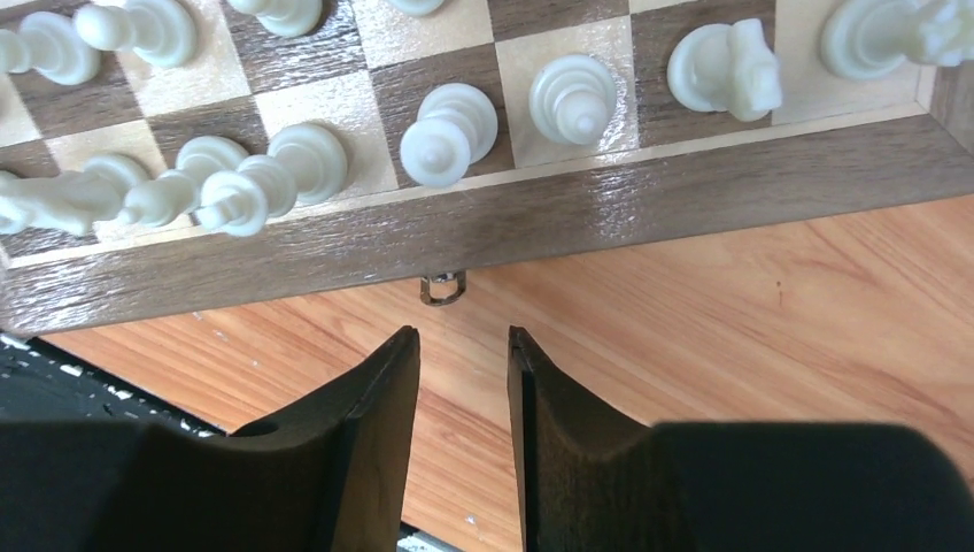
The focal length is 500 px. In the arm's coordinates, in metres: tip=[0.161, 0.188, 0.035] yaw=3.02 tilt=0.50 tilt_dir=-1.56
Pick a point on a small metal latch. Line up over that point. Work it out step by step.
Small metal latch: pixel (441, 288)
Going straight down, the gripper lands at: (470, 307)
Gap right in the image ≈ -0.008 m
Gap up in the image ≈ 0.010 m
Image right, in the arm's axes = (cos(yaw), sin(yaw)) = (cos(3.02), sin(3.02)) = (-0.993, 0.121)
Image up, in the arm's axes = (-sin(yaw), cos(yaw)) = (-0.121, -0.993)
Move = gap right * image right + gap up * image up = -0.008 * (-0.993, 0.121) + 0.010 * (-0.121, -0.993) = (0.007, -0.011) m
New position = tip + move = (0.161, 0.188) + (0.007, -0.011) = (0.168, 0.177) m
Length of the move = sqrt(0.007^2 + (-0.011)^2) = 0.013 m
Lined up already (within 0.02 m)? 0.013 < 0.02, so yes
